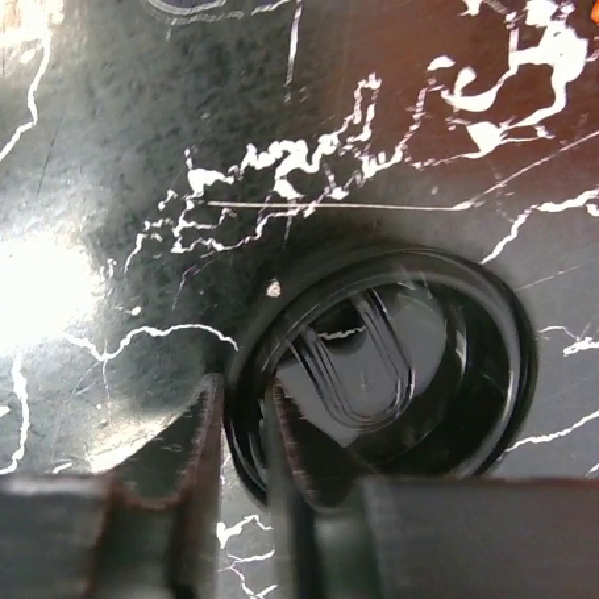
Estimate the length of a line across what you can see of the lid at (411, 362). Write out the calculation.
Real size ≈ 9.7 cm
Endpoints: (229, 386), (532, 347)
Size in the image = √((532 − 229)² + (386 − 347)²) = 305 px
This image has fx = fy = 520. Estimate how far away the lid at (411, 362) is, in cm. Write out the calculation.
Depth = focal length × real size ÷ size in the image = 520 × 9.7 ÷ 305 = 16.5 cm
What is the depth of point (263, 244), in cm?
14.5
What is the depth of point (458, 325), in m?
0.16
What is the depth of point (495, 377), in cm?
16.3
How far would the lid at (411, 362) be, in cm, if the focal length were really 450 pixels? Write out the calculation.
Depth = focal length × real size ÷ size in the image = 450 × 9.7 ÷ 305 = 14.3 cm
